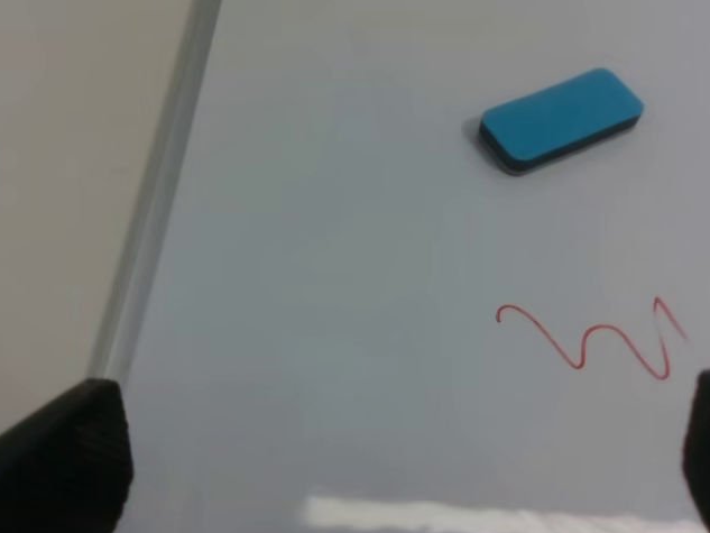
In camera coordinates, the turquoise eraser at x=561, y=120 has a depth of 46 centimeters.
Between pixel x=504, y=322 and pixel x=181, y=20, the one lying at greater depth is pixel x=181, y=20.
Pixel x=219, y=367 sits 36 centimeters from the camera.
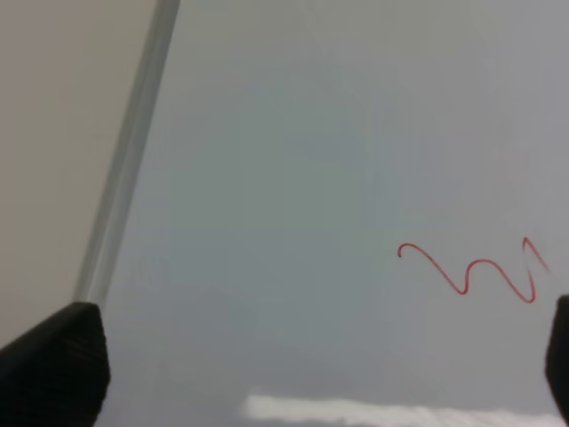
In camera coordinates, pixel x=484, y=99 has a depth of 48 centimeters.
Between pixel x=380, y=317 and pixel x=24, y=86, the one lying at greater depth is pixel x=24, y=86.
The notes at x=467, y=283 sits 38 centimeters from the camera.
